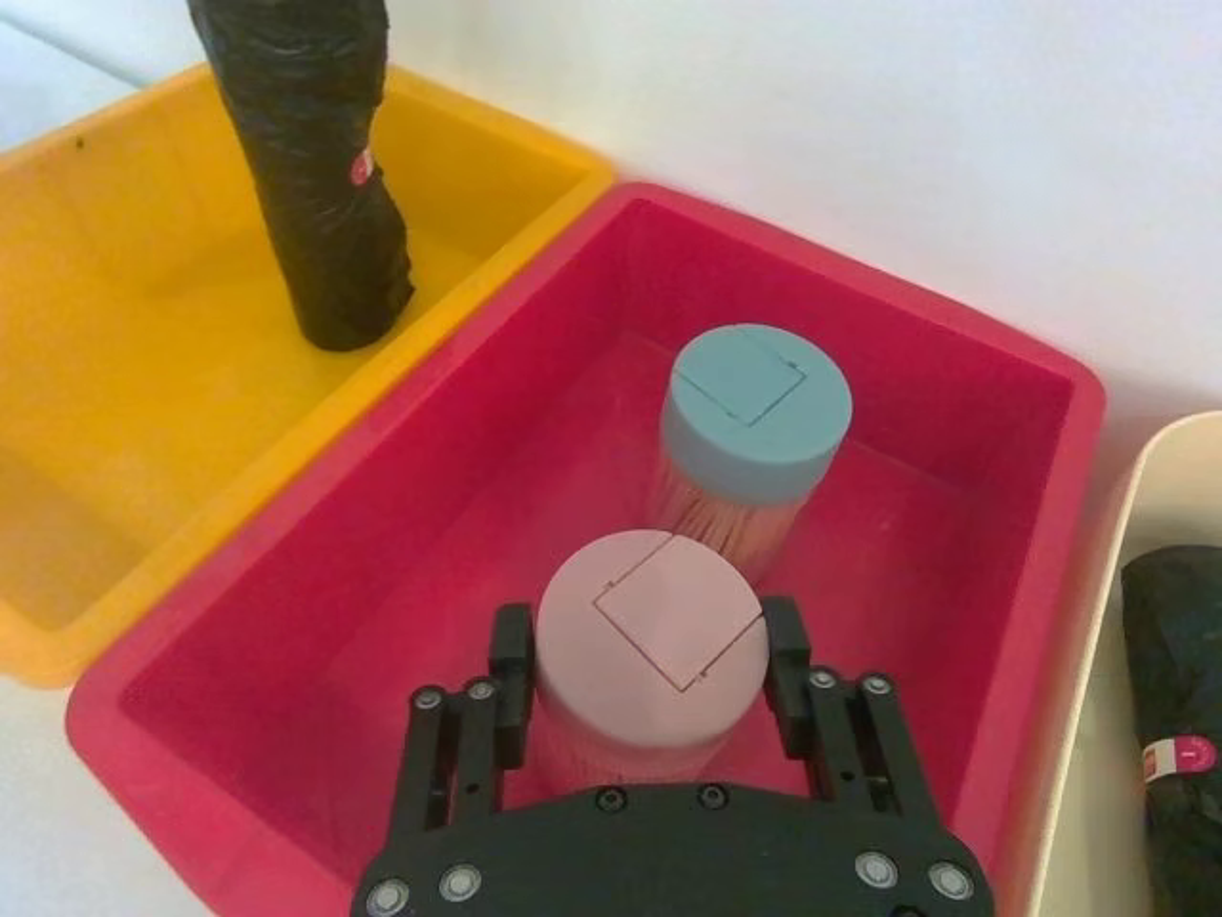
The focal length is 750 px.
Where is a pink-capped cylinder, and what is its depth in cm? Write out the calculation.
Pixel: (650, 642)
Opposite edges: (537, 661), (766, 661)
Size in pixels = 766 - 537 = 229 px
Physical size ~ 4.7 cm
Depth = focal length * physical size / size in pixels = 750 * 4.7 / 229 = 15.4 cm
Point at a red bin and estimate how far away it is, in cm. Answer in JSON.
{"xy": [955, 381], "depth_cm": 25.5}
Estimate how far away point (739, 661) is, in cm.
15.3
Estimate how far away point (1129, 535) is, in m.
0.255
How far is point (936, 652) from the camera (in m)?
0.223
